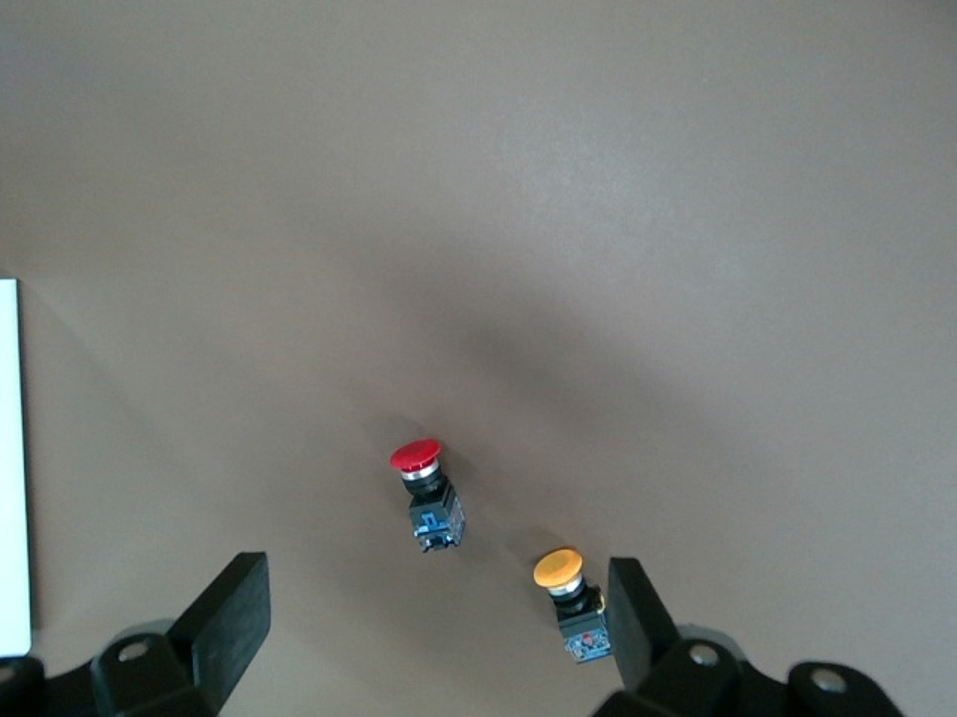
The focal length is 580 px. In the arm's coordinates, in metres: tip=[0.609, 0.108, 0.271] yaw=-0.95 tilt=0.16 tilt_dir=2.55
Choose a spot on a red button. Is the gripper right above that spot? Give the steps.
Red button: at (413, 456)
Where the gripper would land: (518, 378)
Error right in the picture: about -0.074 m
Error up in the picture: about -0.053 m
Picture right, in the arm's axes = (cos(yaw), sin(yaw)) = (cos(-0.95), sin(-0.95)) = (0.582, -0.813)
Picture up, in the arm's axes = (-sin(yaw), cos(yaw)) = (0.813, 0.582)
Move = error right * picture right + error up * picture up = -0.074 * (0.582, -0.813) + (-0.053) * (0.813, 0.582) = (-0.086, 0.029) m
New position = tip + move = (0.609, 0.108) + (-0.086, 0.029) = (0.523, 0.137) m
Length of the move = sqrt((-0.086)^2 + 0.029^2) = 0.091 m
Lined up (within 0.02 m)? 0.091 >= 0.02, so no
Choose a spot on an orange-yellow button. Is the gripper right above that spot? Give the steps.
Orange-yellow button: at (559, 566)
Where the gripper would land: (518, 378)
Error right in the picture: about 0.032 m
Error up in the picture: about -0.138 m
Picture right, in the arm's axes = (cos(yaw), sin(yaw)) = (cos(-0.95), sin(-0.95)) = (0.582, -0.813)
Picture up, in the arm's axes = (-sin(yaw), cos(yaw)) = (0.813, 0.582)
Move = error right * picture right + error up * picture up = 0.032 * (0.582, -0.813) + (-0.138) * (0.813, 0.582) = (-0.094, -0.106) m
New position = tip + move = (0.609, 0.108) + (-0.094, -0.106) = (0.515, 0.002) m
Length of the move = sqrt((-0.094)^2 + (-0.106)^2) = 0.142 m
Lined up (within 0.02 m)? 0.142 >= 0.02, so no
